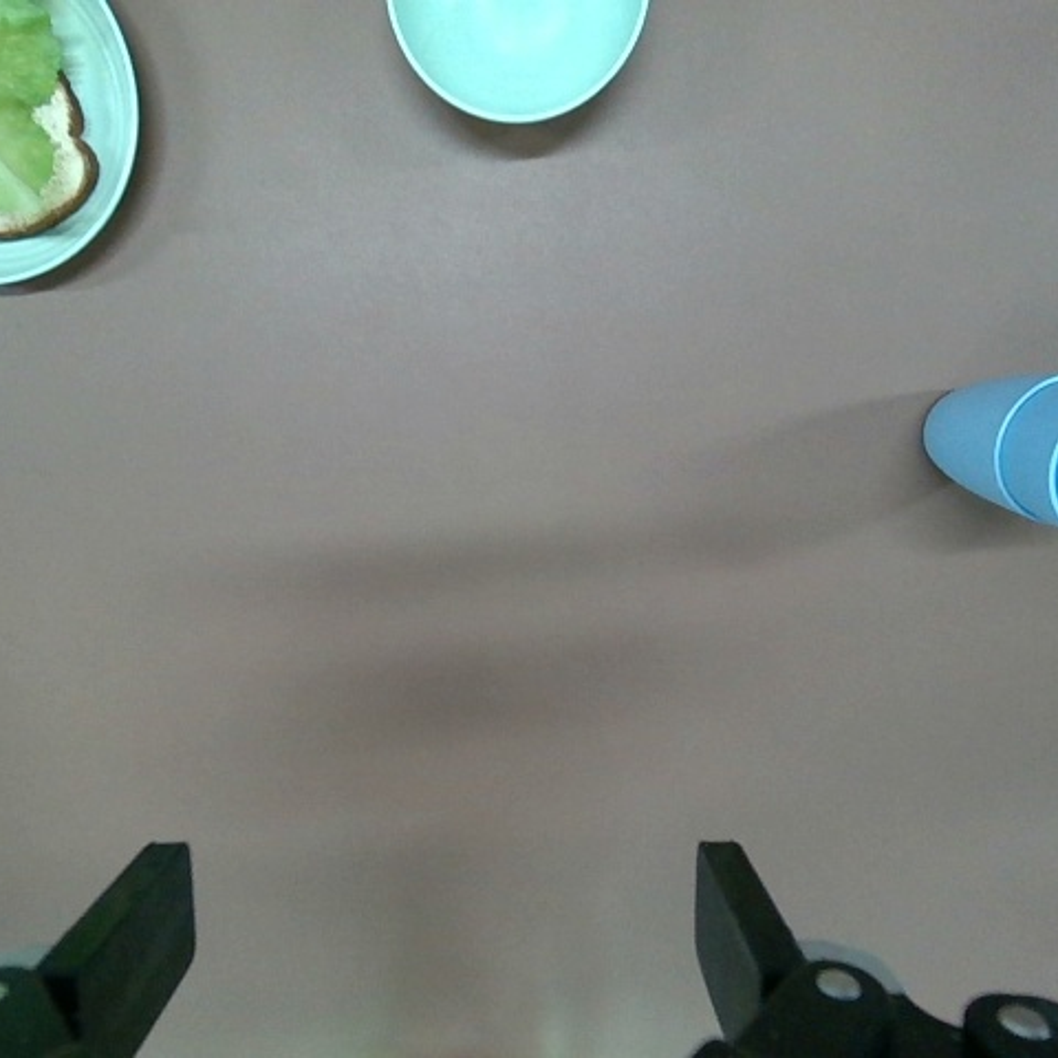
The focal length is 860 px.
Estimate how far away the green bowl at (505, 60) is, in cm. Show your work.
Actual span ≈ 11.0 cm
Edge pixels: (411, 61), (624, 61)
Span in pixels = 624 - 411 = 213 px
Depth = focal length * actual span / span in pixels = 860 * 11.0 / 213 = 44.4 cm
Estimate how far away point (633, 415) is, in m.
0.52
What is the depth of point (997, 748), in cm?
57.3
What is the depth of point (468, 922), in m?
0.60
